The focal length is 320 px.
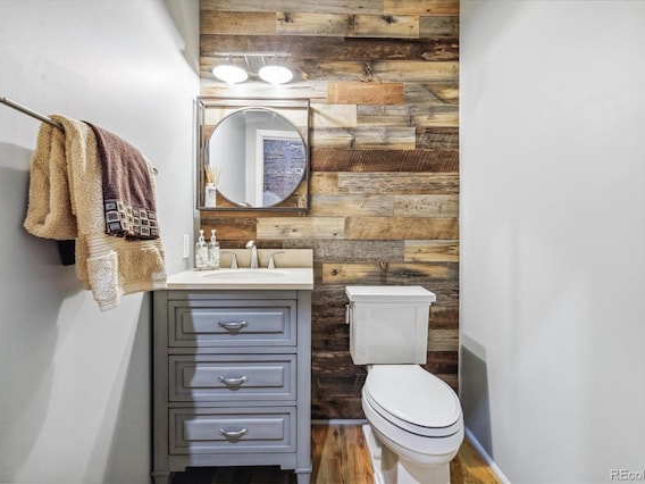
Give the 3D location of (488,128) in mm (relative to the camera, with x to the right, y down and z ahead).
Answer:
(831, -565, 1620)

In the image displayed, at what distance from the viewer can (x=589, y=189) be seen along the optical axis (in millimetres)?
1005

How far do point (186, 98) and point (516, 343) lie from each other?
203 centimetres

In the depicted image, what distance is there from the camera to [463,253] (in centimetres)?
192

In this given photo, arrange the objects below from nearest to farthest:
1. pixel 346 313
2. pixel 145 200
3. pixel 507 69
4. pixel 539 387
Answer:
pixel 145 200, pixel 539 387, pixel 507 69, pixel 346 313

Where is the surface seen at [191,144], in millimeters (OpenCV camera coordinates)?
(-764, -564, 1868)

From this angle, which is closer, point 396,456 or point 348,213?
point 396,456

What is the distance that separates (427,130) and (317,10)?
973 mm

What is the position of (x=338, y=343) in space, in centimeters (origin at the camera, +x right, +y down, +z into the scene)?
(10, 61, 195)

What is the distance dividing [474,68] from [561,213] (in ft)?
3.49

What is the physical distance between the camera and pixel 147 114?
52.2 inches

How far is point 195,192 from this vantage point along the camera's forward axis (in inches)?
75.0

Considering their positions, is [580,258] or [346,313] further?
[346,313]

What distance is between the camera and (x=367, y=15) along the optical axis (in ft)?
6.40

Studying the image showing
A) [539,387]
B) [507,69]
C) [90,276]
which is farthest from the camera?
[507,69]

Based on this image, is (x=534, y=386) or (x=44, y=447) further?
(x=534, y=386)

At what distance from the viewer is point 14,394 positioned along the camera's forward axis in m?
0.72

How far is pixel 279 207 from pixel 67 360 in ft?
4.13

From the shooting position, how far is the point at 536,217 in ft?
4.12

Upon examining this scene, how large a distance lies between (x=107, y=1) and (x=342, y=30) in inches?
51.6

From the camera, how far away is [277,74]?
1.90 metres

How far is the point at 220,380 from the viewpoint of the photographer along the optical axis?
4.41ft

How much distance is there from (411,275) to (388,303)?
0.42 m
